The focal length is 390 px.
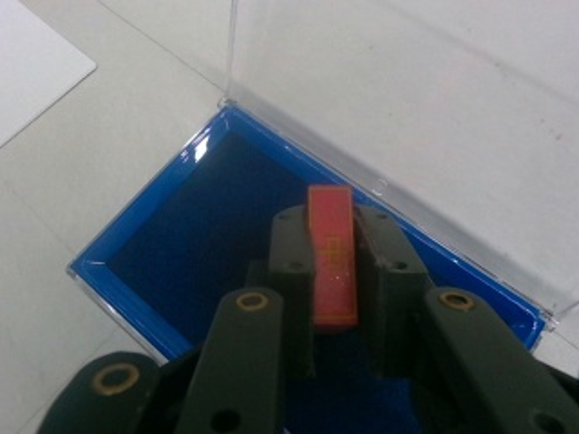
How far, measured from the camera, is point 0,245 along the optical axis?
0.156 meters

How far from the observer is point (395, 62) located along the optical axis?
0.568 feet

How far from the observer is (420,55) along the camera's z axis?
0.174 metres

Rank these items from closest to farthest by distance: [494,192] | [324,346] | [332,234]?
[332,234] < [324,346] < [494,192]

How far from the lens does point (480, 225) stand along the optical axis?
146mm

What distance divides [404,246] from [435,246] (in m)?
0.046

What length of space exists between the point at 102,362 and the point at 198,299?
67mm

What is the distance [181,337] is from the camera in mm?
123

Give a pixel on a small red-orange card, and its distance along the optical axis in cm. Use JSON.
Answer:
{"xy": [332, 259], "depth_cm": 9.4}

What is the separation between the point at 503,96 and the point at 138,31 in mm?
170

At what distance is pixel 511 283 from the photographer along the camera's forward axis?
0.453 feet

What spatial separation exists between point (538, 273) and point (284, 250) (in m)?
0.105

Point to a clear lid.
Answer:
(474,118)

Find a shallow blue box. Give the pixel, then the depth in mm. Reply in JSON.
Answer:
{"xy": [185, 245], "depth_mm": 134}

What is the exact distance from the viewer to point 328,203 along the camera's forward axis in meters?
0.103

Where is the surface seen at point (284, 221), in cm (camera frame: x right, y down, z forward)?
(-0.1, 0.1, 10.2)

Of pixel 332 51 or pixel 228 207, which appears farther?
pixel 332 51

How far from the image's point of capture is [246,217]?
0.446 feet

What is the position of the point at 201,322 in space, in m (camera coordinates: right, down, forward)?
(-0.028, 0.034, 0.125)

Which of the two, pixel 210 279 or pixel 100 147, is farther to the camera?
pixel 100 147
